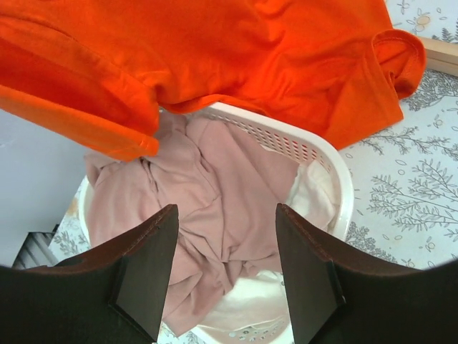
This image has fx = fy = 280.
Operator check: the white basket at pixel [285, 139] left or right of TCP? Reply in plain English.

Relative to my fingers, the white basket at pixel [285, 139] is on my right.

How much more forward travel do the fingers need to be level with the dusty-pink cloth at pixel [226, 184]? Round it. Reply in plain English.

In the gripper's forward direction, the gap from the tips to the dusty-pink cloth at pixel [226, 184] measures 0.12 metres.

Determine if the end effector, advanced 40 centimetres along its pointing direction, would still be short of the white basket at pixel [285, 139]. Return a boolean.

False

